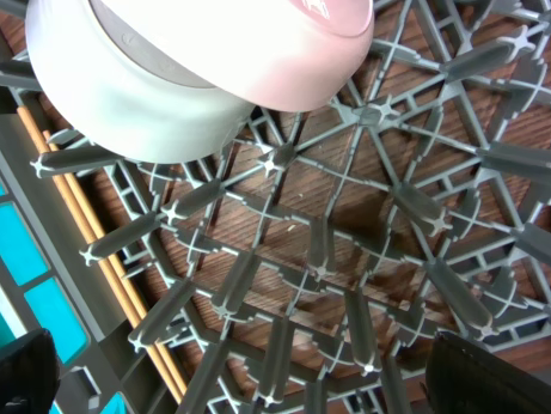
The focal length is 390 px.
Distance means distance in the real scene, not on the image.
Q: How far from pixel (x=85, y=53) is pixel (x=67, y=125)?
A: 15.7 cm
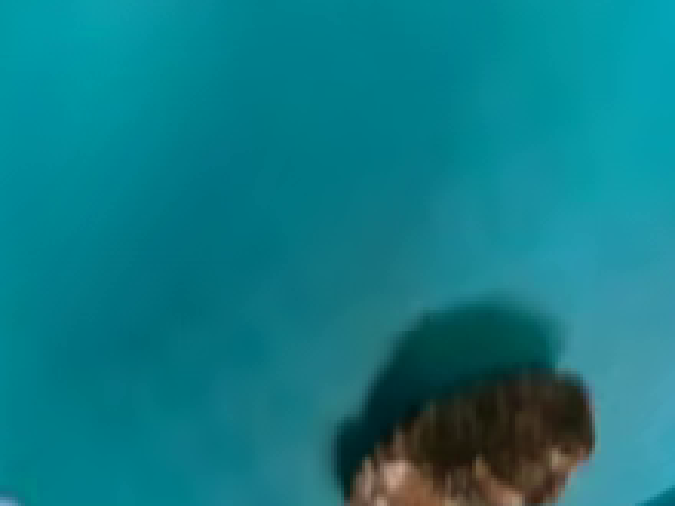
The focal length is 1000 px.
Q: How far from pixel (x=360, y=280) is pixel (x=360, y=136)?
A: 3.1 cm
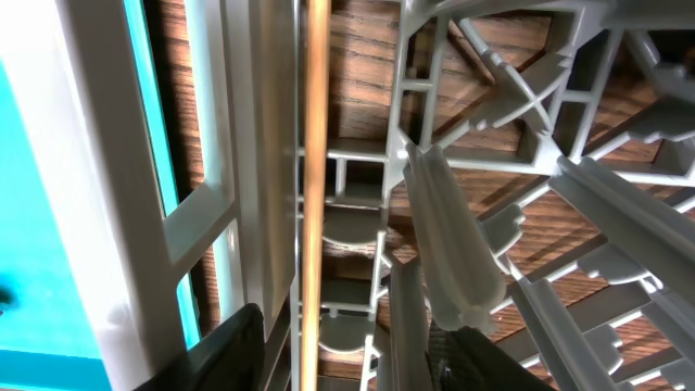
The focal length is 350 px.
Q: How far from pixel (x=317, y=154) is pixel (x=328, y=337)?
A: 8.7 cm
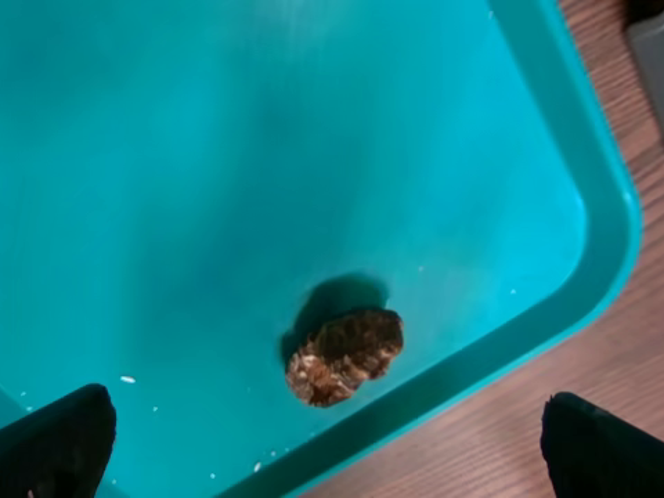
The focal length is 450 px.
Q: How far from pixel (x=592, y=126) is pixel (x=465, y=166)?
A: 5.0 cm
